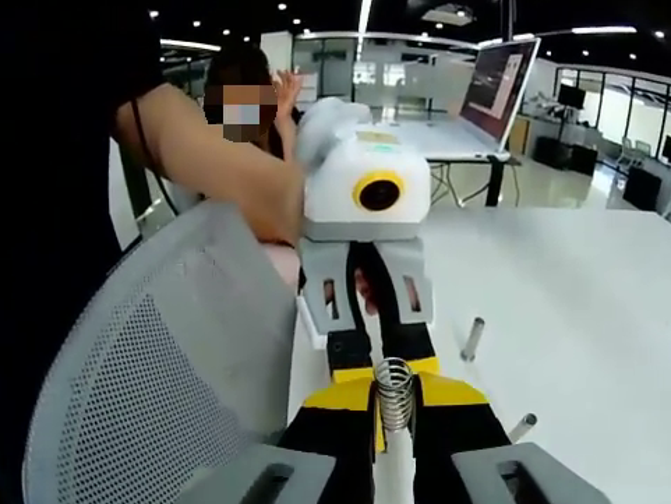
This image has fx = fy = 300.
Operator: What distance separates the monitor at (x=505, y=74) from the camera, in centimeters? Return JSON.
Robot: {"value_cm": 45.5}
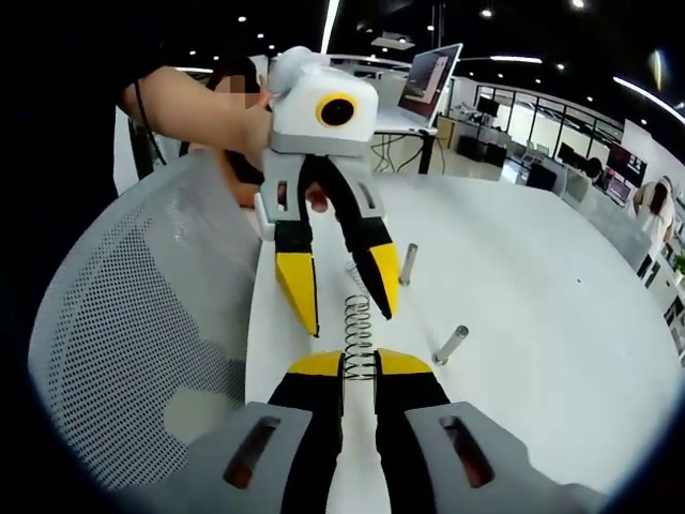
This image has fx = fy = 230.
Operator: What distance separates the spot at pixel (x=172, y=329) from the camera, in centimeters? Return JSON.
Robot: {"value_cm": 14.8}
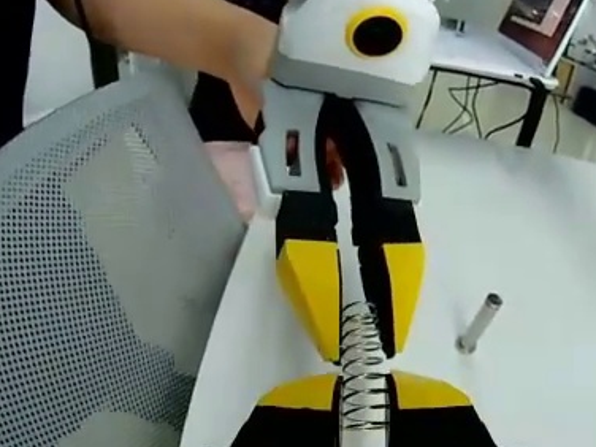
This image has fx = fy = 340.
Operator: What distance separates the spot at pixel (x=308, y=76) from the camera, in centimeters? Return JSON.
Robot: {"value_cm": 15.0}
